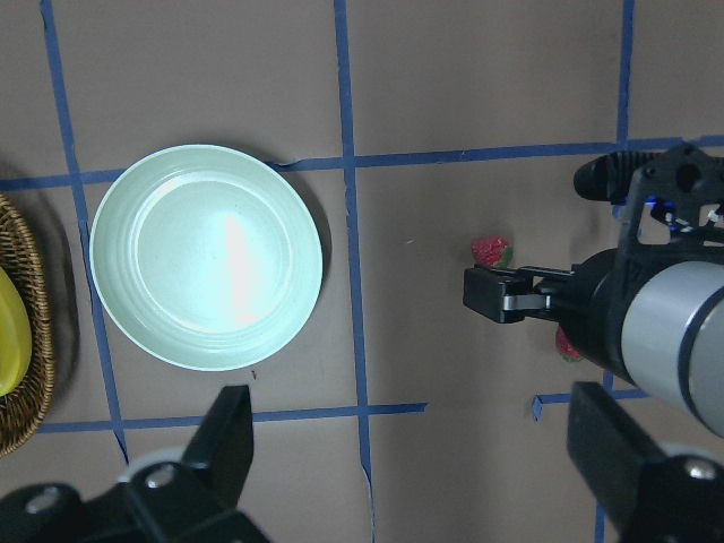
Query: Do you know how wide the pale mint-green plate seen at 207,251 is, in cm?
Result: 19.9cm
